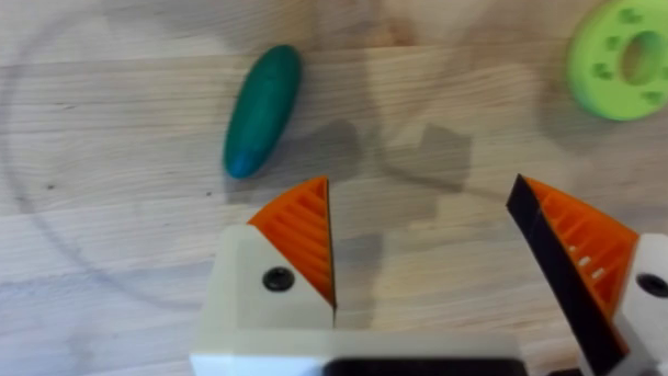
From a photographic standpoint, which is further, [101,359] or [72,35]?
[101,359]

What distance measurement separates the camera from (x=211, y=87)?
24.7 cm

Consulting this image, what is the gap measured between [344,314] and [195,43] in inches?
8.49

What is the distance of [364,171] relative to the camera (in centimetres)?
27.9

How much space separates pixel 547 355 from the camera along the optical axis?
0.348 m

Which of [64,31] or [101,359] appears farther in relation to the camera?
[101,359]

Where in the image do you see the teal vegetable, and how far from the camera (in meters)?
(261,111), 0.233 meters

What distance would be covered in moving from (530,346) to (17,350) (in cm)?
39.4

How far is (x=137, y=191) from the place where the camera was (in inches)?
10.02

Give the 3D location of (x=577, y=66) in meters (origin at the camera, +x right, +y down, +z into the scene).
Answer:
(0.168, -0.084, 0.280)

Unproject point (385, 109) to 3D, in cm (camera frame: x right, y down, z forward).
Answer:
(3.5, -5.3, 27.1)

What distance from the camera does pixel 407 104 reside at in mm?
273

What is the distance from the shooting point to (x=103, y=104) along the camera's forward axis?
0.778 ft

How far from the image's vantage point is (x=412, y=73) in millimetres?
269

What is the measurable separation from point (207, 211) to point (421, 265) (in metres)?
0.163

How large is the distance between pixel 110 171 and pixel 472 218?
0.253 meters

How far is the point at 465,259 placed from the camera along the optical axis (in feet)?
1.019
